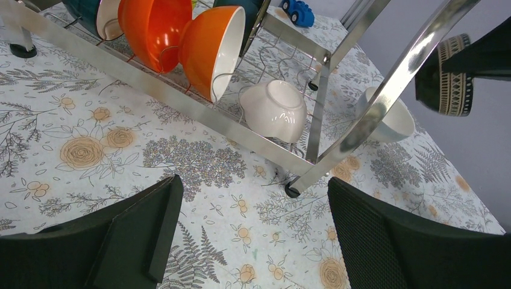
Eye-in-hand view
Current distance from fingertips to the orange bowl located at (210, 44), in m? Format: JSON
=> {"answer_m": 0.180}
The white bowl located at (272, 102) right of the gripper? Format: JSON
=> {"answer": true}
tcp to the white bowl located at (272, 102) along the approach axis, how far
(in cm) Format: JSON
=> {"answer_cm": 16.7}
